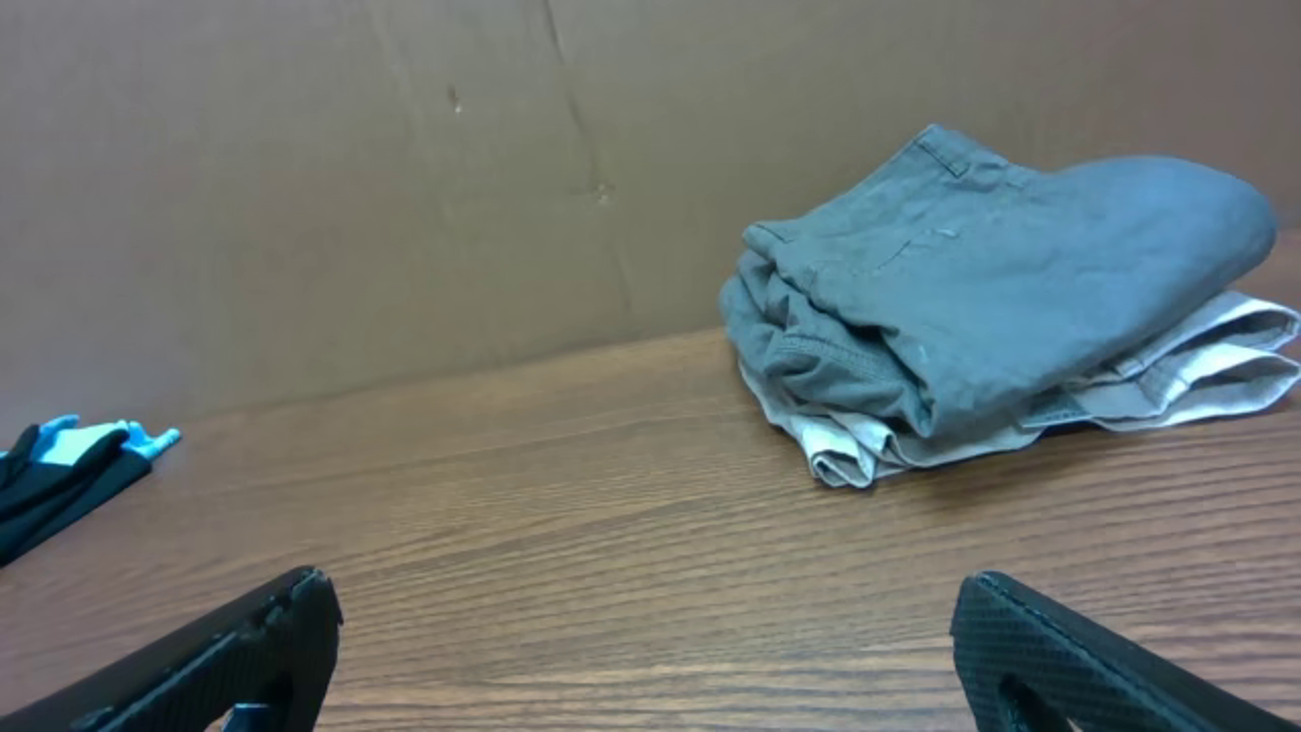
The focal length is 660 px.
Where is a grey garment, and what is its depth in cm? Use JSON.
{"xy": [919, 303], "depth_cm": 37.4}
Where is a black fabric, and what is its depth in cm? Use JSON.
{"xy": [51, 495], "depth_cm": 58.3}
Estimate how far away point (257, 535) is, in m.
0.49
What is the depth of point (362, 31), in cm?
54.7
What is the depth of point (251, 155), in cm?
59.8
